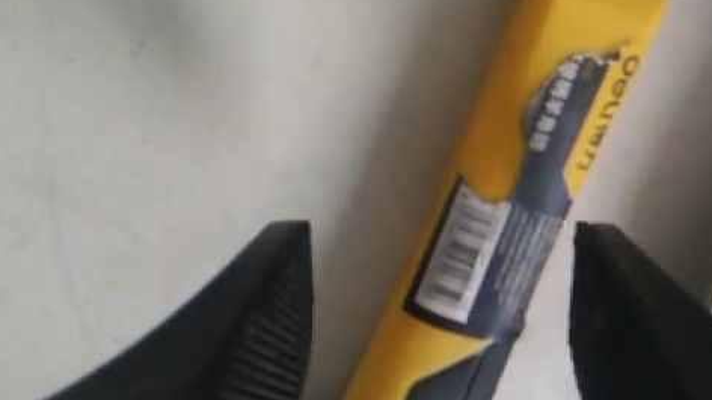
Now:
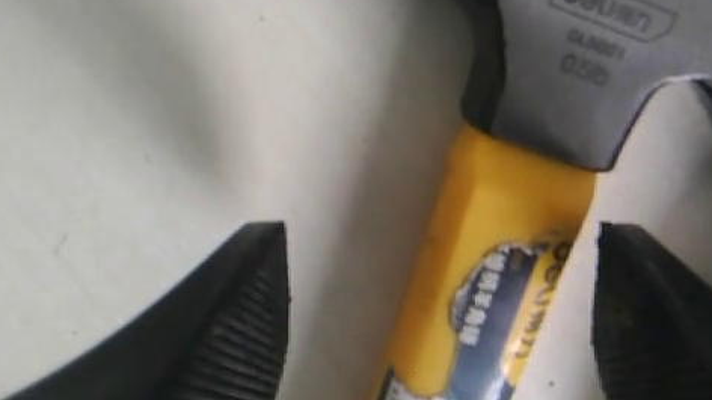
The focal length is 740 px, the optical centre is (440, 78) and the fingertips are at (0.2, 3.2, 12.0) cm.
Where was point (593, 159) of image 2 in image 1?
out of view
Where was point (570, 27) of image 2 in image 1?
out of view
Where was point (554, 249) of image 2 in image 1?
[623, 63]
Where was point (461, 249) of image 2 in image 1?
[537, 58]
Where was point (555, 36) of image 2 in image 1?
out of view
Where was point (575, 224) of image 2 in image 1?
[645, 39]
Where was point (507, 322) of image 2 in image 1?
[575, 129]
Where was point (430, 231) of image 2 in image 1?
[507, 41]
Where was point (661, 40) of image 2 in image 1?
out of view
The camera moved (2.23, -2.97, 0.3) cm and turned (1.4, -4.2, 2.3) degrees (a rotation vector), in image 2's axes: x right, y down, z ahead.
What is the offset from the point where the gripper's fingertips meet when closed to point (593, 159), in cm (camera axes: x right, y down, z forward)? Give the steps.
Same point in image 1: out of view, so can't triangulate
Depth by eye ≈ 12.1 cm
Right of the camera = (x - centre x) × depth / focal length = (593 - 440) × 12.1 / 740 = 2.5 cm
Down from the camera = (y - centre y) × depth / focal length = (159 - 78) × 12.1 / 740 = 1.3 cm
Offset = (right, down, depth) - fingertips = (2.5, 1.3, 12.1) - (0.2, 3.2, 12.0) = (2.3, -1.9, 0.1) cm
Would the fingertips close on that exact spot? maybe
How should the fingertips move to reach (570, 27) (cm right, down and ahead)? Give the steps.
Same point in image 1: out of view, so can't triangulate
Depth by eye ≈ 11.4 cm
Right of the camera = (x - centre x) × depth / focal length = (570 - 440) × 11.4 / 740 = 2.0 cm
Down from the camera = (y - centre y) × depth / focal length = (27 - 78) × 11.4 / 740 = -0.8 cm
Offset = (right, down, depth) - fingertips = (2.0, -0.8, 11.4) - (0.2, 3.2, 12.0) = (1.8, -4.0, -0.6) cm
Would the fingertips close on that exact spot? no
